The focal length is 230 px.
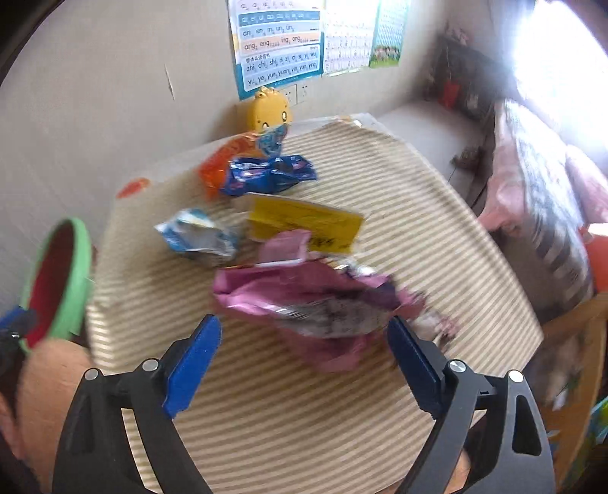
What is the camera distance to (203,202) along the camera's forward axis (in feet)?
0.935

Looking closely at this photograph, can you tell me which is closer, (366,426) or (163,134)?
(366,426)

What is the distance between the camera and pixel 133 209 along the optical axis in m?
0.282

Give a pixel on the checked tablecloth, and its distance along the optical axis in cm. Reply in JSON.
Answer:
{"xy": [418, 212], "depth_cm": 28.6}

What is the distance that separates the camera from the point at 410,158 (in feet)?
1.120

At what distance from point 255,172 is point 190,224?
0.318ft

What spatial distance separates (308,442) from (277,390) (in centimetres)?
5.7

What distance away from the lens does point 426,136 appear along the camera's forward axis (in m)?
1.230

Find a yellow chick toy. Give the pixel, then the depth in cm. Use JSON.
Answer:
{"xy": [272, 110], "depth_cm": 60.5}

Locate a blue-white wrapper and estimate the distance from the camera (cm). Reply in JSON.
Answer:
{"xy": [198, 236], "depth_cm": 22.4}

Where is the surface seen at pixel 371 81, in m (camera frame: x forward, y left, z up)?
(0.979, -0.367, 0.956)

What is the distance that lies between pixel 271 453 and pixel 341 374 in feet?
0.326

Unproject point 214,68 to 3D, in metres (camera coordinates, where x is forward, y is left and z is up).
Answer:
(0.431, 0.236, 0.492)

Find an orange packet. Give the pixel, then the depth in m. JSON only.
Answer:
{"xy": [220, 163], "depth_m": 0.279}

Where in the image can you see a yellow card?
(304, 224)

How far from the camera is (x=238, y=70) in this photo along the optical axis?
0.487 meters

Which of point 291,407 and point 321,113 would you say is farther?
point 321,113

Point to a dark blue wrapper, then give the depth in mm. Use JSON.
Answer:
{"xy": [269, 175], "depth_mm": 270}

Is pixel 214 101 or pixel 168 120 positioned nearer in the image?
pixel 168 120

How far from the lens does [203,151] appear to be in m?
0.347

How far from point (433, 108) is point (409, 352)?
2.237m

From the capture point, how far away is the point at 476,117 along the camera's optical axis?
1444 mm

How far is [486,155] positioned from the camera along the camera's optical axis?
104.5 centimetres
